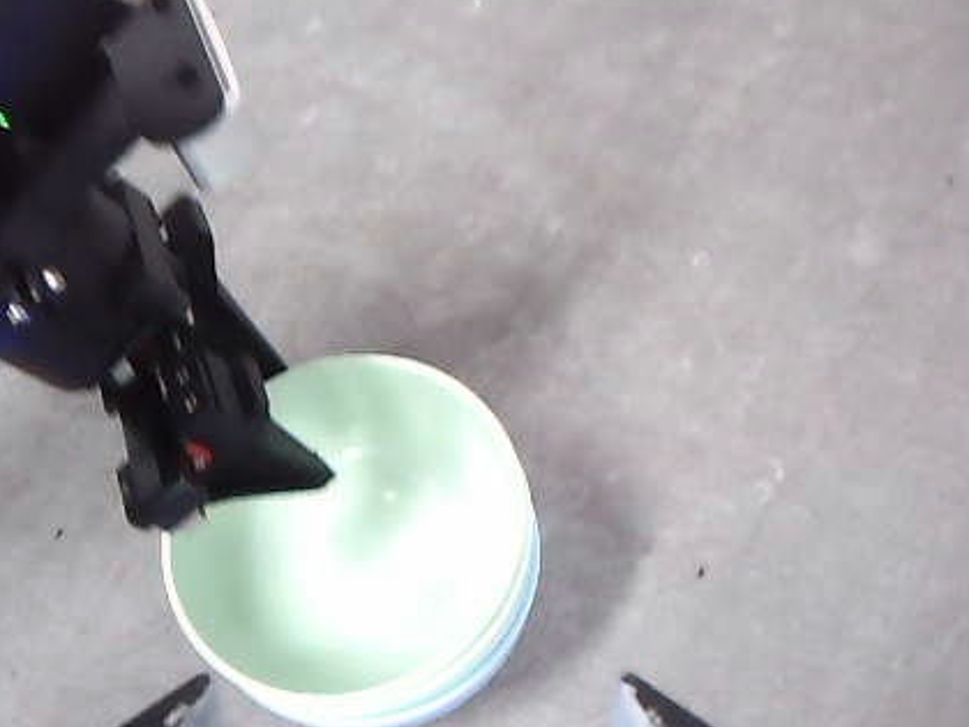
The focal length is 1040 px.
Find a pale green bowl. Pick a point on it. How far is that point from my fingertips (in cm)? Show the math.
Where the fingertips would meet: pixel (416, 702), depth ≈ 13.4 cm
Pale green bowl: pixel (349, 591), depth ≈ 42.4 cm
Ahead = object depth − fingertip depth = 42.4 − 13.4 = 29.0 cm
Right of the fingertips ≈ -2.8 cm
Down from the fingertips ≈ 1.1 cm
Total distance = √(ahead² + right² + down²) = √(29.0² + (-2.8)² + 1.1²) = 29.2 cm
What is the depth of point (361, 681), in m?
0.395
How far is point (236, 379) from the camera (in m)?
0.345
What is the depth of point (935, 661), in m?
0.392
